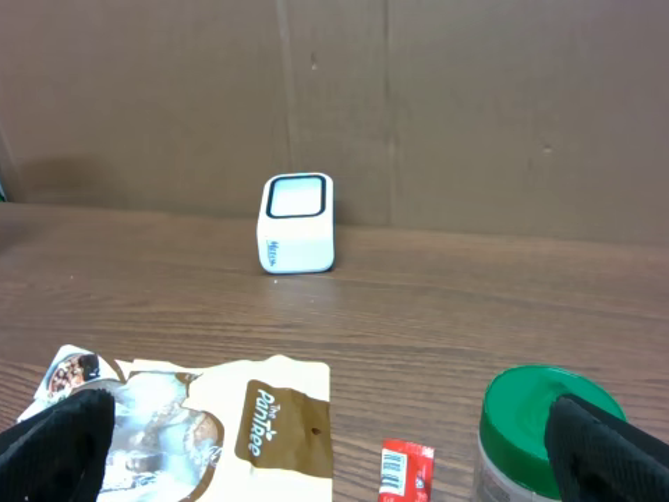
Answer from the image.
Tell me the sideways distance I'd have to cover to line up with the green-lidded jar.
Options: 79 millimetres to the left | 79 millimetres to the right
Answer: 79 millimetres to the right
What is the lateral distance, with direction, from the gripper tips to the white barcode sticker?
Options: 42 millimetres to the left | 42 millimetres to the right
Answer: 42 millimetres to the right
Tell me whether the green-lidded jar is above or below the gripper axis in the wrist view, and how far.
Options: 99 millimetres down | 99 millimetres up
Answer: 99 millimetres down
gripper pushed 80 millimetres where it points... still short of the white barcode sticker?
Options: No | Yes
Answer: Yes
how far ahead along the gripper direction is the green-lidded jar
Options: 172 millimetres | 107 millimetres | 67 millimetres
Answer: 67 millimetres
